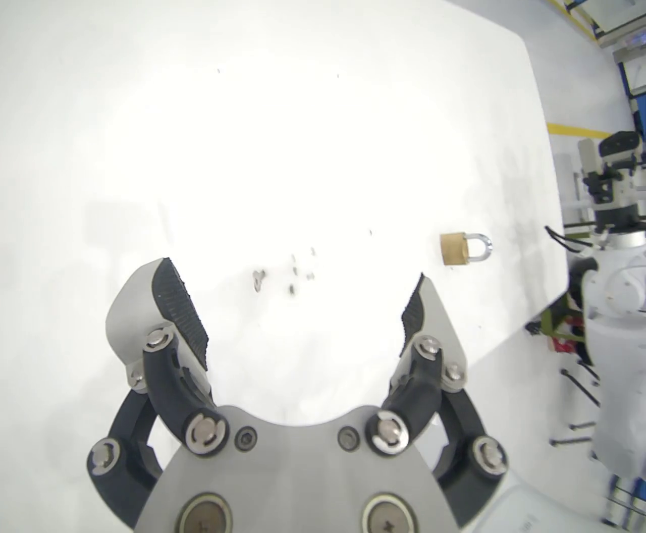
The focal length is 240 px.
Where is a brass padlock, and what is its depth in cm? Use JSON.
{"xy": [454, 245], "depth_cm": 32.6}
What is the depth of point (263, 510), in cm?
4.6
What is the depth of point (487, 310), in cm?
39.3
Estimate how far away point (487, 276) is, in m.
0.39
